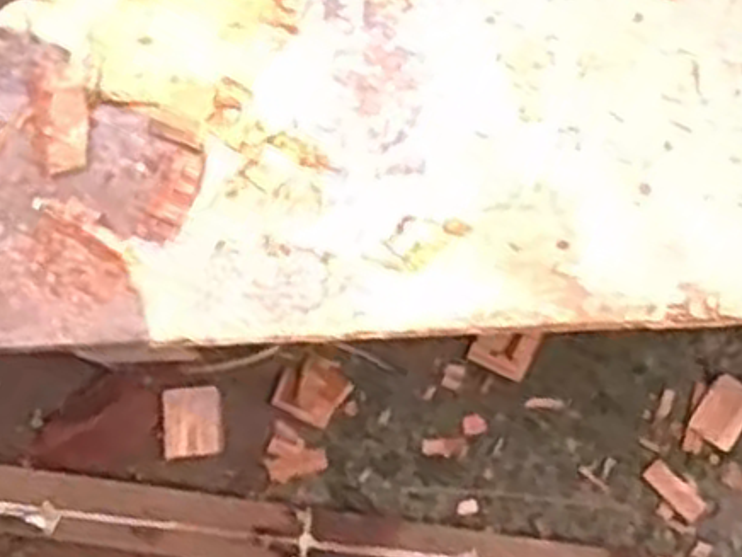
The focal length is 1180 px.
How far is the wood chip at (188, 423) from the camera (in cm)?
117.3
